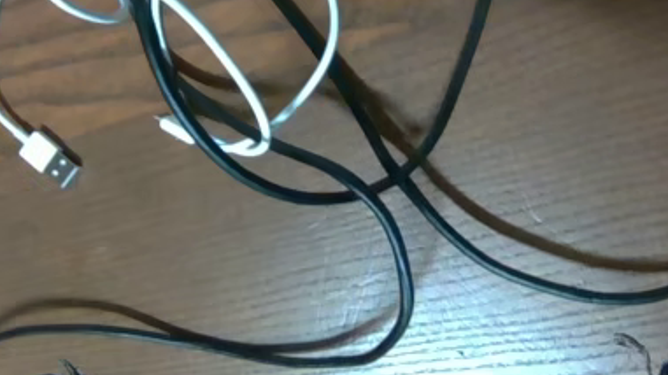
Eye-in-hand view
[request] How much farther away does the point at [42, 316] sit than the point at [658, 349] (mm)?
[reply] Depth difference is 78 millimeters.
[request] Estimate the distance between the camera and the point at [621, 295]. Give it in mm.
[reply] 202 millimeters or so.
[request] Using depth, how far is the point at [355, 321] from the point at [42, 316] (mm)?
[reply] The distance is about 160 millimeters.
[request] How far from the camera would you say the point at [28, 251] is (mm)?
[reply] Depth: 276 millimeters.
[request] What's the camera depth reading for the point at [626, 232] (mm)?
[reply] 200 millimeters.
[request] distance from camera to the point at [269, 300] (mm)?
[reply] It's roughly 244 millimeters from the lens.
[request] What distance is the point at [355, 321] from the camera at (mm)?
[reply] 234 millimeters.
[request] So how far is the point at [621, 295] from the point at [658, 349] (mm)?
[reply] It's about 25 millimeters.
